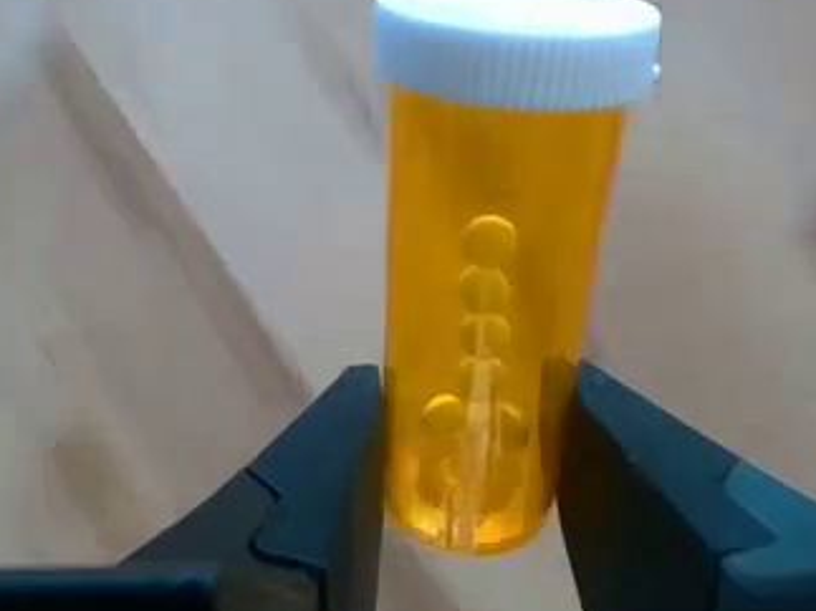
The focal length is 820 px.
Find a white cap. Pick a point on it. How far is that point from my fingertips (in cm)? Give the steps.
Where the fingertips would meet: pixel (473, 397), depth: about 10.9 cm
White cap: pixel (493, 41), depth: about 7.5 cm
Ahead = object depth - fingertip depth = 7.5 - 10.9 = -3.4 cm
Right of the fingertips: about -0.1 cm
Down from the fingertips: about -3.8 cm
Total distance = sqrt(ahead^2 + right^2 + down^2) = sqrt((-3.4)^2 + (-0.1)^2 + (-3.8)^2) = 5.1 cm
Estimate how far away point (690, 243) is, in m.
0.141
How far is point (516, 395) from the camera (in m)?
0.089
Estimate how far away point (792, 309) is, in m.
0.137
